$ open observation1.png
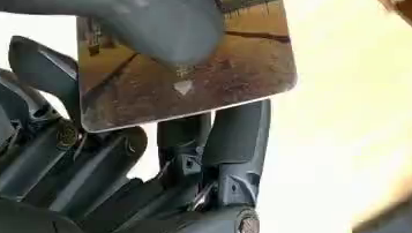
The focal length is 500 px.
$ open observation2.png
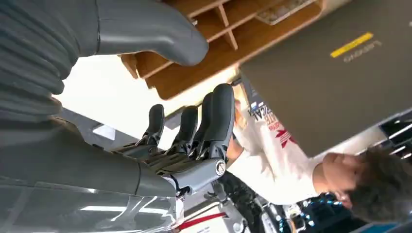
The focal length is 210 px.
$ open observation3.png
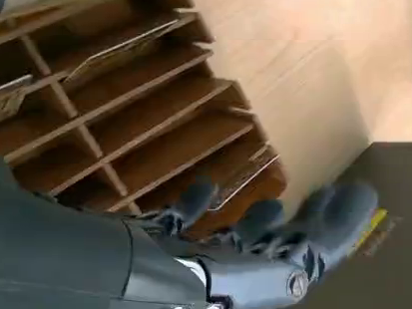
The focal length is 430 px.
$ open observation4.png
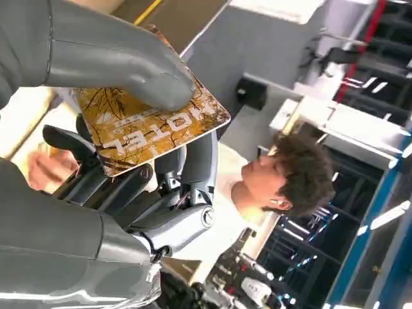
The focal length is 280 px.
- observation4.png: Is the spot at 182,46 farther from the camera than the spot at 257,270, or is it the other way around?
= spot at 257,270
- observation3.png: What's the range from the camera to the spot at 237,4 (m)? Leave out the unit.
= 0.373
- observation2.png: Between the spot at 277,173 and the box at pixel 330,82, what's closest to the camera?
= box at pixel 330,82
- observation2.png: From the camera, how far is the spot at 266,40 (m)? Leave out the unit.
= 0.223
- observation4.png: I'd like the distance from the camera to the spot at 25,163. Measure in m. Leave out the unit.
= 0.485
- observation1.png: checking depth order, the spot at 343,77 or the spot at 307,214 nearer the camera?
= spot at 343,77
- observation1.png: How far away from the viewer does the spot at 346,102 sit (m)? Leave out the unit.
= 0.326
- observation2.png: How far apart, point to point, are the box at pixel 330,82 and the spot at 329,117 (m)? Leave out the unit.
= 0.070
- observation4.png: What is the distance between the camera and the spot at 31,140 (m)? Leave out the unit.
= 0.477
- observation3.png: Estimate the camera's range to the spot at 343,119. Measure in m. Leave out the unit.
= 0.557
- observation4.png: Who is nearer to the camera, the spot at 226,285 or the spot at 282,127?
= spot at 282,127
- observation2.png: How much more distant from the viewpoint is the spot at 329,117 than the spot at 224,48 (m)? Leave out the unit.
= 0.078
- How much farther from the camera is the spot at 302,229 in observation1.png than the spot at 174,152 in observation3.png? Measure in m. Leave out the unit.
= 0.093
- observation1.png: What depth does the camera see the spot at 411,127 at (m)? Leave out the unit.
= 0.354
